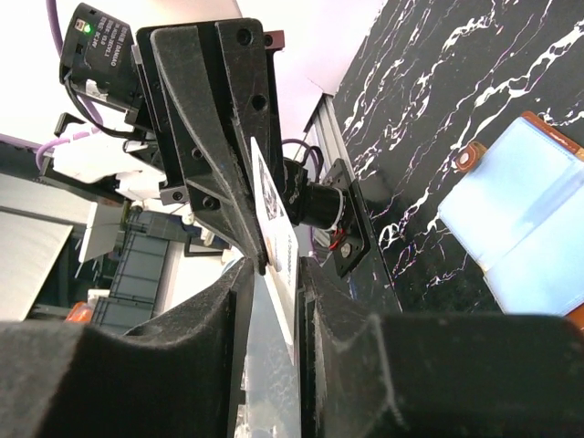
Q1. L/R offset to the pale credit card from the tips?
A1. right 3 millimetres

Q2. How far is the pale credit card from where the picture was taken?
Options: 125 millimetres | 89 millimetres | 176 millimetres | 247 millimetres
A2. 125 millimetres

